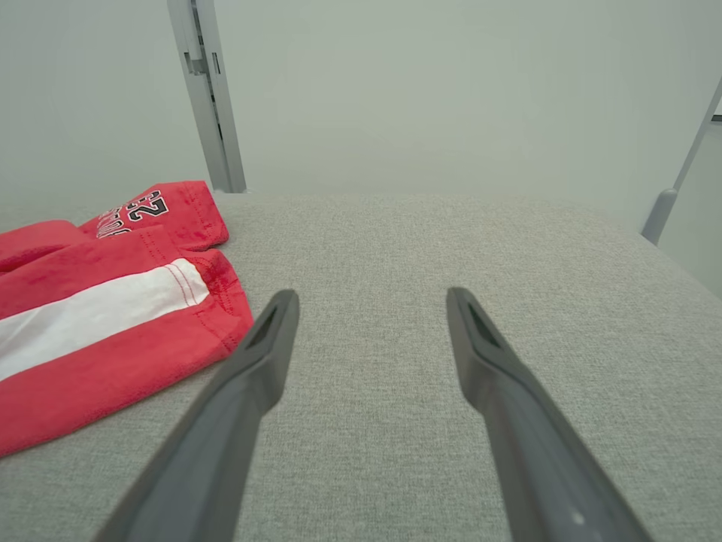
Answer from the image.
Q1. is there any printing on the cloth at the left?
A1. yes, there are dark characters with a light outline printed on it.

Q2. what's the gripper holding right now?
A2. it isn't holding anything; the space between its fingers is empty.

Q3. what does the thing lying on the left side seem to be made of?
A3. soft woven fabric

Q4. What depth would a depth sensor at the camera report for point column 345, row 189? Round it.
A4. approximately 80 cm

